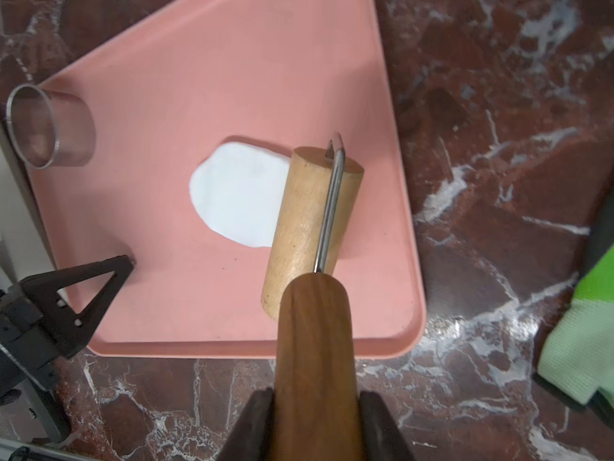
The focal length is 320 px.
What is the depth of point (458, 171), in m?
0.200
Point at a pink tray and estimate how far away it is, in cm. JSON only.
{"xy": [256, 61], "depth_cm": 23.4}
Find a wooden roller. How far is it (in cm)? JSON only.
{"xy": [293, 251], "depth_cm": 16.7}
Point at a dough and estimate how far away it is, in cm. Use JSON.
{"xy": [237, 184], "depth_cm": 25.2}
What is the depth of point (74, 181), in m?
0.333
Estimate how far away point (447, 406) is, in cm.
23.1
